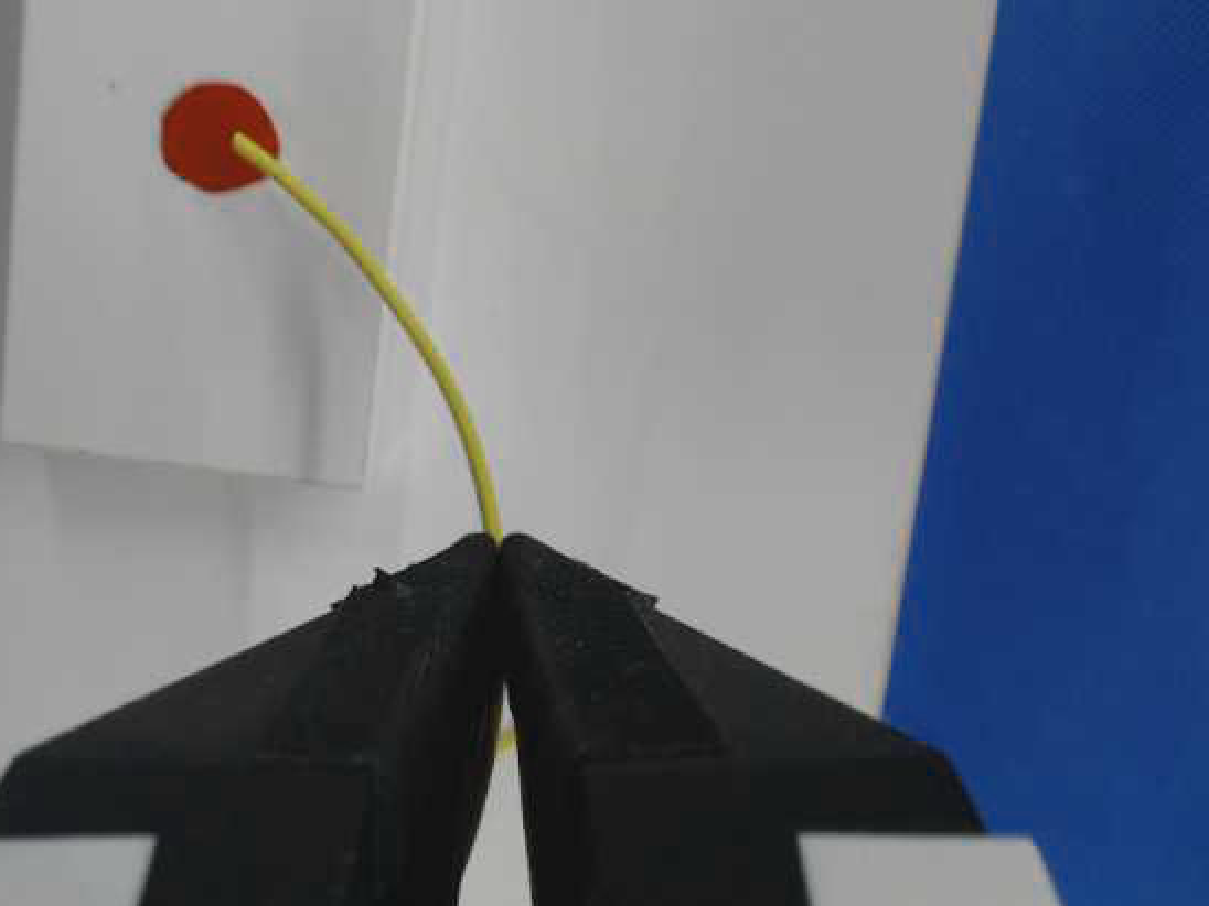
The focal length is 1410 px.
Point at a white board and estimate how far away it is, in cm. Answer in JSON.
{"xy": [190, 329], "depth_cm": 20.5}
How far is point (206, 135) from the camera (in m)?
0.20
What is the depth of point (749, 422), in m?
0.23
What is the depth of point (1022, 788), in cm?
25.0
